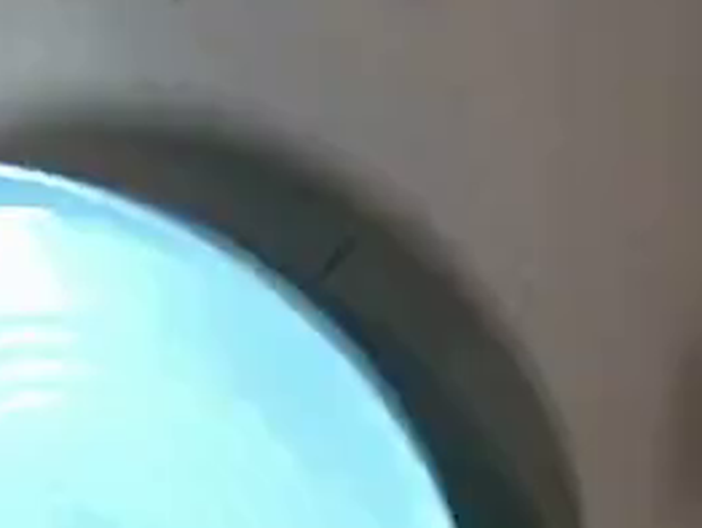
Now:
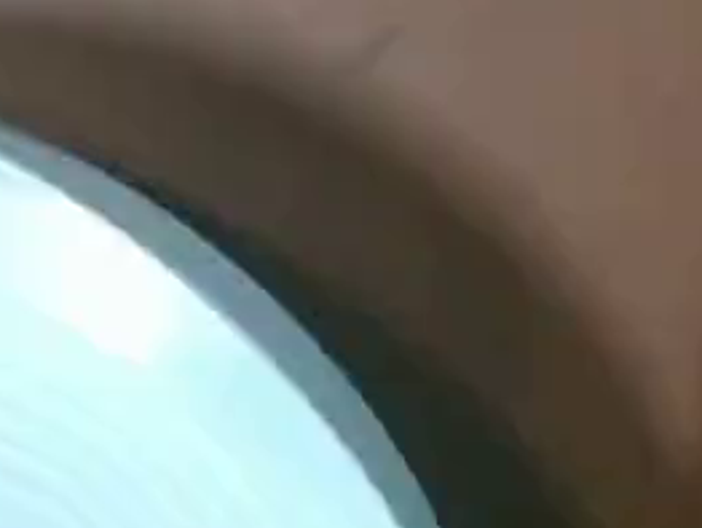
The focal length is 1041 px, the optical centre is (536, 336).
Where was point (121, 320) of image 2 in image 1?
[178, 418]
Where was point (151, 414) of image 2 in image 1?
[194, 487]
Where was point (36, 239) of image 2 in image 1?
[121, 363]
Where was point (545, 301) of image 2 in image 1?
[473, 398]
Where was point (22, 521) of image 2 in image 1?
out of view
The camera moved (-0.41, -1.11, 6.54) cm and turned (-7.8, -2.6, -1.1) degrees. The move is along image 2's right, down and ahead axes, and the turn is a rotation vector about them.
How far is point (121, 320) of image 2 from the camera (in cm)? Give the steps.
In image 1: (178, 418)
Lens distortion: small
Corrected for the turn = (178, 418) rotated by (7.8, 2.6, 1.1) degrees = (230, 270)
Parallax in x = 230 - 121 = 109 px
Pixels from centre = 230 - 536 = -306 px
Depth = (focal length × move right - pixels from centre × move ahead) / parallax = (1041 × (-0.41) - (-306) × 6.54) / 109 = (-426.81 - (-2001.24)) / 109 = 1574.43 / 109 = 14.4 cm
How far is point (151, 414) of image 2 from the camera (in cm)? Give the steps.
In image 1: (194, 487)
Lens distortion: small
Corrected for the turn = (194, 487) rotated by (7.8, 2.6, 1.1) degrees = (247, 337)
Parallax in x = 247 - 151 = 96 px
Pixels from centre = 247 - 536 = -289 px
Depth = (focal length × move right - pixels from centre × move ahead) / parallax = (1041 × (-0.41) - (-289) × 6.54) / 96 = (-426.81 - (-1890.06)) / 96 = 1463.25 / 96 = 15.2 cm
